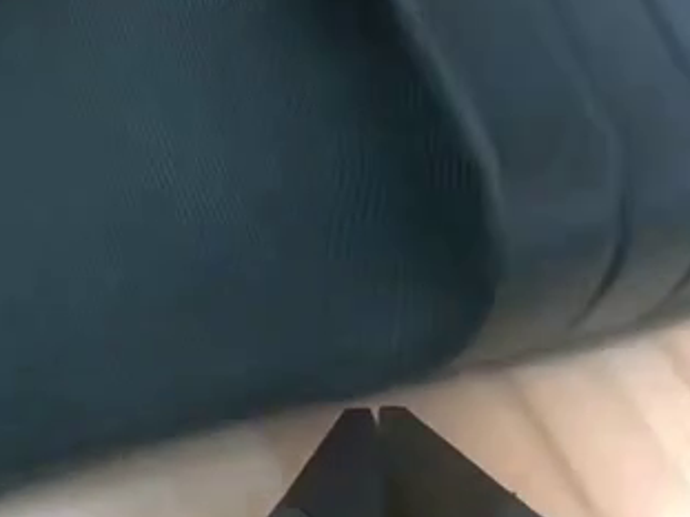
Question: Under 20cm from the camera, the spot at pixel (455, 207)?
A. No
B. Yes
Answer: B.

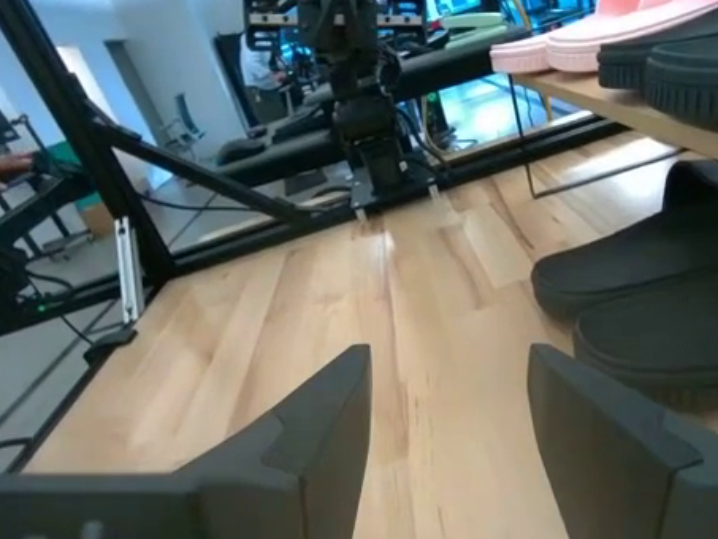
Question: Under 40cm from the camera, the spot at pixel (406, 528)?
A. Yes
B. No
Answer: A.

